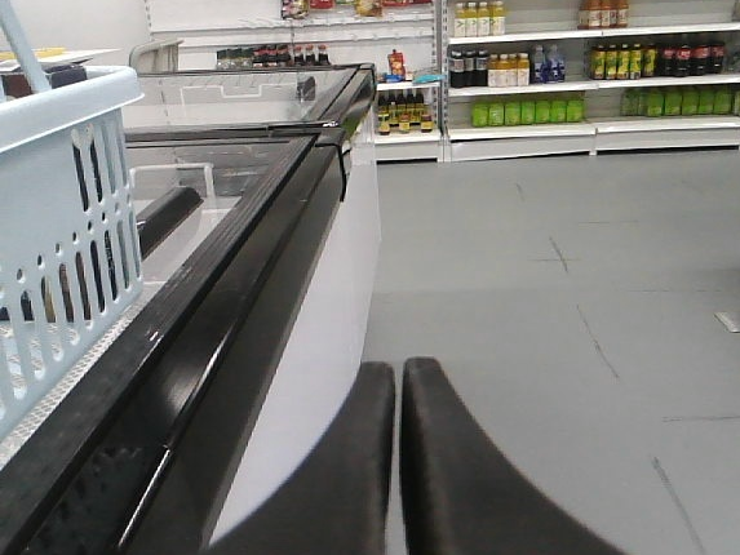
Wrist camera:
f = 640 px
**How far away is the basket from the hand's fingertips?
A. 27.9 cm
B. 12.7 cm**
A.

